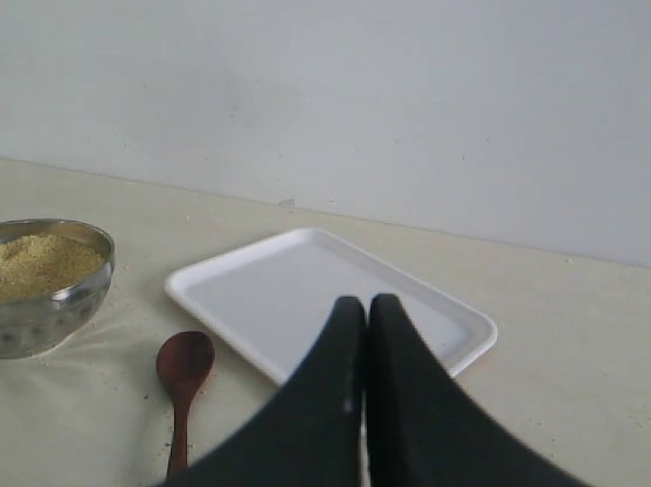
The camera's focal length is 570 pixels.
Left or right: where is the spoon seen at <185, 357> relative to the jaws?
Left.

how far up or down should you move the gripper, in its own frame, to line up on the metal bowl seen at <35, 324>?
15.6 cm down.

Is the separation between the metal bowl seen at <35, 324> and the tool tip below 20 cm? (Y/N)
N.

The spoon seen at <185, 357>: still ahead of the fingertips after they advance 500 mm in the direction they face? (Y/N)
N.

